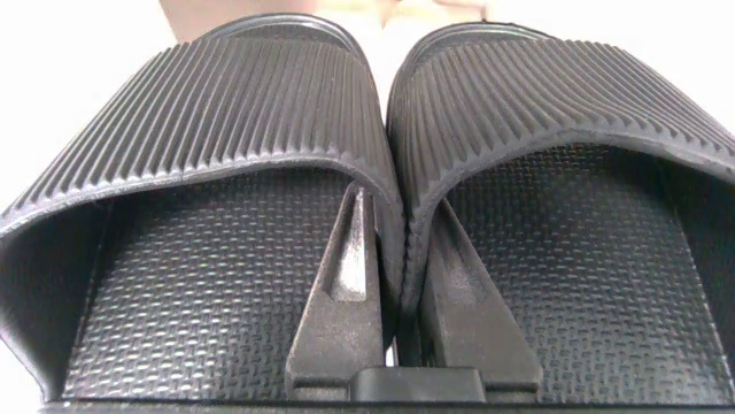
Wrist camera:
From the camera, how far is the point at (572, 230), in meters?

0.155

